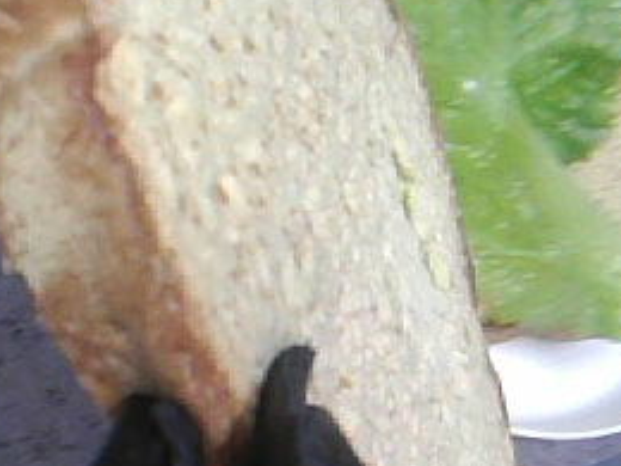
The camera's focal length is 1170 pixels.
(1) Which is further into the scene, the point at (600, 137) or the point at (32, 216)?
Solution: the point at (600, 137)
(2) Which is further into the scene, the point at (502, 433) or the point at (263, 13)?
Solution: the point at (502, 433)
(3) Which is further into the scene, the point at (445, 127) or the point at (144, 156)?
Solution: the point at (445, 127)
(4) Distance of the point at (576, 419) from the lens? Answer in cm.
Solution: 33.2 centimeters
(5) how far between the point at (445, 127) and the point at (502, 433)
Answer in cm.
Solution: 12.7 centimeters
